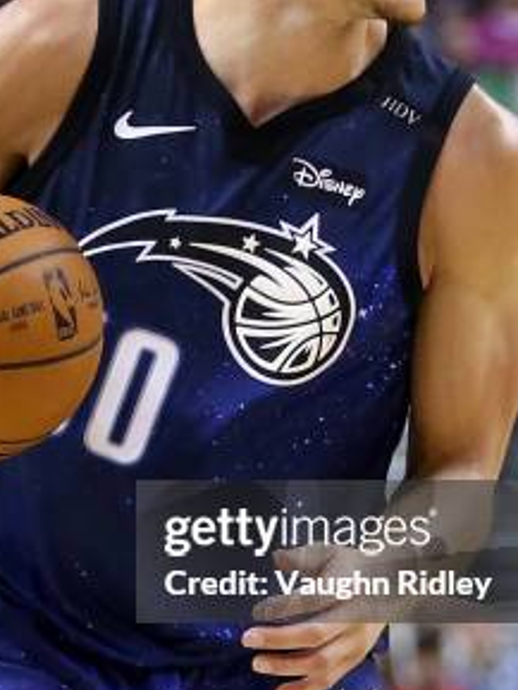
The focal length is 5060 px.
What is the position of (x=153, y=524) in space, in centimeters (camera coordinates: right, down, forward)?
(-15, 26, 727)

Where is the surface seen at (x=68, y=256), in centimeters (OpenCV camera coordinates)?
(-26, -12, 701)

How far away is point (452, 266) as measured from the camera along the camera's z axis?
7432 millimetres

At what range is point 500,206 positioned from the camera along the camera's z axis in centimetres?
739

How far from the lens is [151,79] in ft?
24.7

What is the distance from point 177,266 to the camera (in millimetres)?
7371

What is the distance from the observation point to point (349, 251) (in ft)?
24.3

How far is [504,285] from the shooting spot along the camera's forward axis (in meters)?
7.43

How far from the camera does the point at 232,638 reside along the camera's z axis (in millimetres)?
7236

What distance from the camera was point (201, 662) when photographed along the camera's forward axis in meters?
7.24

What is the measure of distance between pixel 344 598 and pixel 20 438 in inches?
19.6

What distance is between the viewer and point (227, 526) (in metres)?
7.27

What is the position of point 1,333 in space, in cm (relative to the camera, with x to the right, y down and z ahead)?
(-35, -2, 689)

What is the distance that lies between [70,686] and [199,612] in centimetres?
21

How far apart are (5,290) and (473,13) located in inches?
759

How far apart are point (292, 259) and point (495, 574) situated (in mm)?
593

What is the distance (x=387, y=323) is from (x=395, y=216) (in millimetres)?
158

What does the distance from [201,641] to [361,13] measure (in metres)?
0.96
